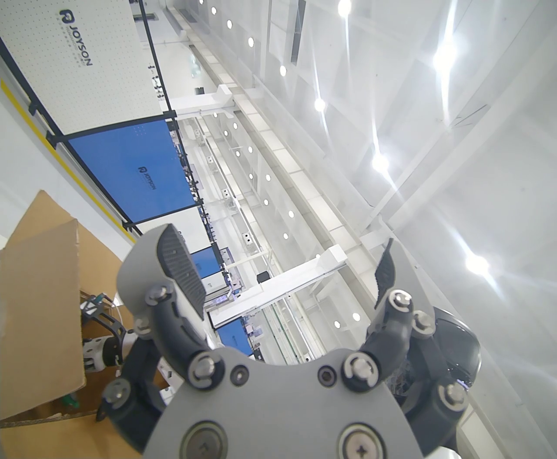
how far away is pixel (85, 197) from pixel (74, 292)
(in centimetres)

approx 267.7 cm

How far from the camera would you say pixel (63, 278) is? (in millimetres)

Estimated at 241 mm.

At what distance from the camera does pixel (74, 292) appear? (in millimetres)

234 mm, roughly.

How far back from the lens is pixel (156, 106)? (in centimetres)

The depth is 202.5 cm.

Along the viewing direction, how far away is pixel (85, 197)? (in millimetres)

Somewhere near 2110 mm.

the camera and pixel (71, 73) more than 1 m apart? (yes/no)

Yes

